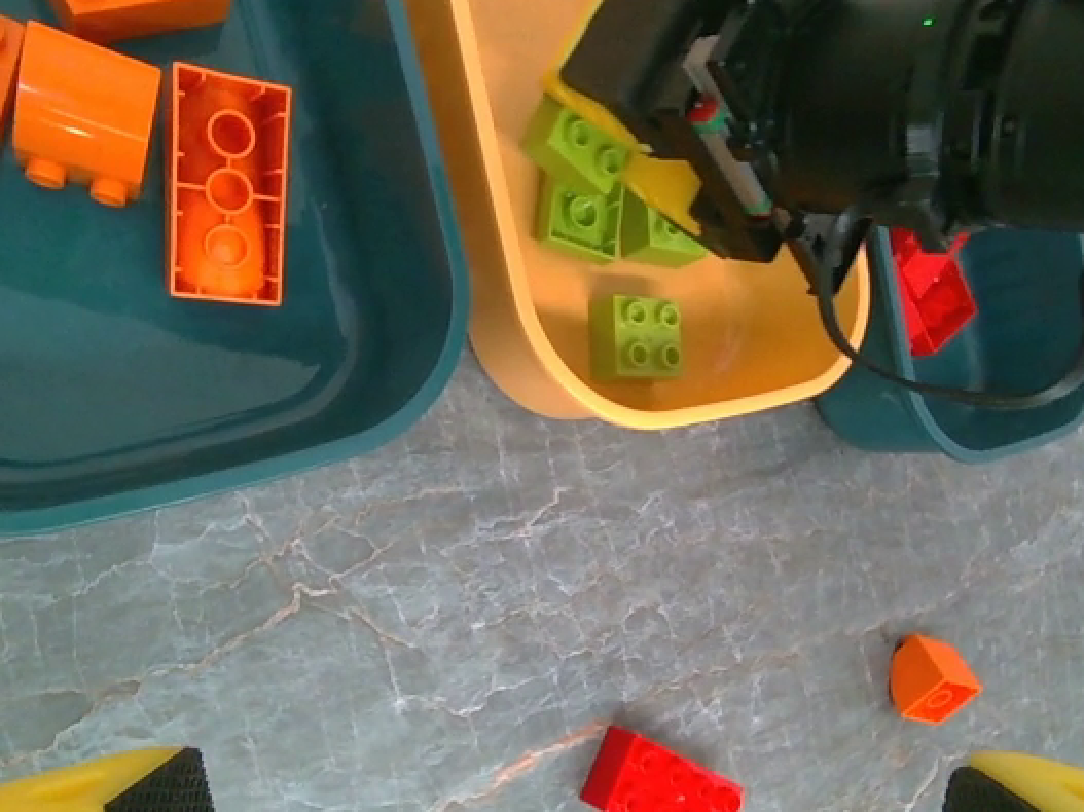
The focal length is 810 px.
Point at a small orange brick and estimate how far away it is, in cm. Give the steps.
Location: (934, 677)
Edge pixels: (899, 644), (951, 713)
Apparent size = sqrt((951 - 899)^2 + (713 - 644)^2) = 86 px
True size: about 4.4 cm
Depth = focal length * true size / apparent size = 810 * 4.4 / 86 = 41.4 cm
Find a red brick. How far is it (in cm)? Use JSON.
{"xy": [663, 790], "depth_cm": 31.8}
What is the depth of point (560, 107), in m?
0.292
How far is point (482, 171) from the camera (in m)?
0.242
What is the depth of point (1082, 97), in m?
0.165
